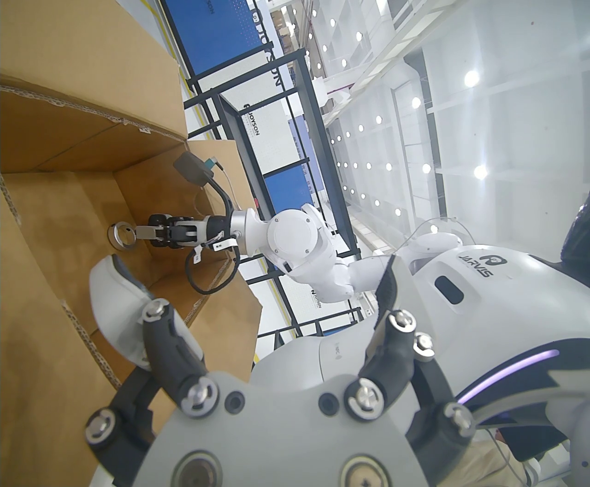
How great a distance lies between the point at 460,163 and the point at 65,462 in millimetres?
6061

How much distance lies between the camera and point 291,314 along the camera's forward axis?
12.115 ft

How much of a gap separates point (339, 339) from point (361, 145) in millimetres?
7180

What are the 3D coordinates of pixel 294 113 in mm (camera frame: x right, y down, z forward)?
(162, -1717, 2798)

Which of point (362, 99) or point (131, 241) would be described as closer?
point (131, 241)

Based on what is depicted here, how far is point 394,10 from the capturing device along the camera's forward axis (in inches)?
155.06

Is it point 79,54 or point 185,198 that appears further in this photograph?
point 185,198

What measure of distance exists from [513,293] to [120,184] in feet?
2.118

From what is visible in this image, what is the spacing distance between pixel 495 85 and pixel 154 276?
592.7 cm

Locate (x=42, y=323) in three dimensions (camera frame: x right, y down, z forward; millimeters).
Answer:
(-125, 39, 105)

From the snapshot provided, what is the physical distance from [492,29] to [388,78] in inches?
83.01

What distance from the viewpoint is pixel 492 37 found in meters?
3.228

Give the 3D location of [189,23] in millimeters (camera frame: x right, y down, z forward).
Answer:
(-1077, -2603, 2380)

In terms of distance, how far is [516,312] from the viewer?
0.847ft

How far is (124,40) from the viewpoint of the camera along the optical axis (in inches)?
8.73

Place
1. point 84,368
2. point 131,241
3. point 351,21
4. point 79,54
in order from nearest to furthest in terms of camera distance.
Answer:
point 84,368, point 79,54, point 131,241, point 351,21

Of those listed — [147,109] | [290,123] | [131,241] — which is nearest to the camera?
[147,109]

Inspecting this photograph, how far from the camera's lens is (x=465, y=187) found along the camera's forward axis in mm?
4514

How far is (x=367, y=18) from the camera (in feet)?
13.827

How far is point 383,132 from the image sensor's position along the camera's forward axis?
5.673 metres

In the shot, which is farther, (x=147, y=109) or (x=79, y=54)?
(x=147, y=109)

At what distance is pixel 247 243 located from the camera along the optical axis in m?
0.333

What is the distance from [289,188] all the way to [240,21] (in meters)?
1.998
